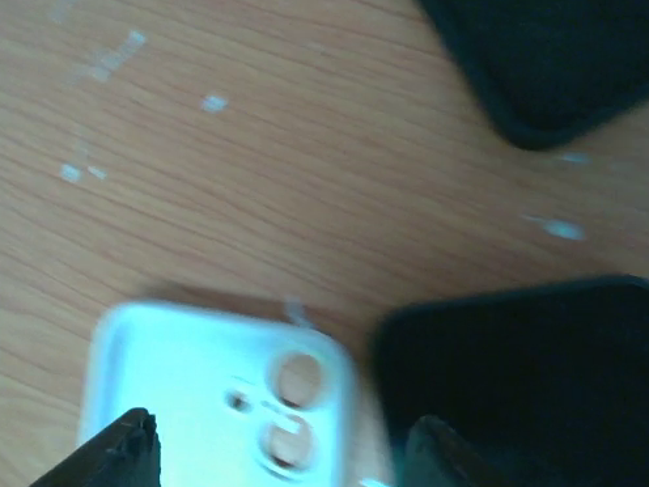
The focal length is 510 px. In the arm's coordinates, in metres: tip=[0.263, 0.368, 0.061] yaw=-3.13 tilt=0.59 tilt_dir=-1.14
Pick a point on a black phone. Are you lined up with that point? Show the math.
Black phone: pixel (559, 378)
Where the gripper would land: (333, 382)
Offset right in the image ≈ 0.055 m
Offset up in the image ≈ 0.004 m
Image right, in the arm's axes = (cos(yaw), sin(yaw)) = (cos(-3.13), sin(-3.13)) = (-1.000, -0.012)
Image up, in the arm's axes = (-sin(yaw), cos(yaw)) = (0.012, -1.000)
Move = offset right × image right + offset up × image up = 0.055 × (-1.000, -0.012) + 0.004 × (0.012, -1.000) = (-0.055, -0.005) m
New position = tip + move = (0.263, 0.368) + (-0.055, -0.005) = (0.208, 0.363) m
Distance to move = √((-0.055)² + (-0.005)²) = 0.055 m
Lined up (within 0.02 m)? 0.055 ≥ 0.02, so no
